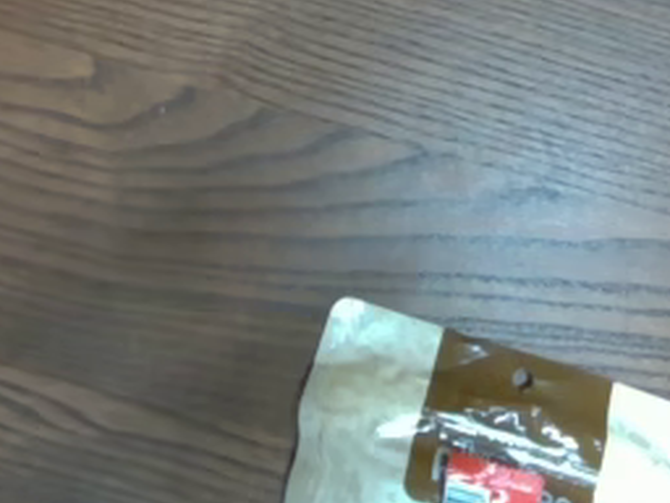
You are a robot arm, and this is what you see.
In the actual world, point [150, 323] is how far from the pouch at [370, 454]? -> 9.7 cm
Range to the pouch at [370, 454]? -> 32.8 cm
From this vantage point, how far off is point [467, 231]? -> 32.9 cm
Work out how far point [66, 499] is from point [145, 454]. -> 3.4 cm
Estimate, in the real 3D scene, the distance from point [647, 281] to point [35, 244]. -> 23.7 cm
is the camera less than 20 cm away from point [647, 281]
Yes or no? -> No
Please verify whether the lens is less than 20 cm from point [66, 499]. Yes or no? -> No
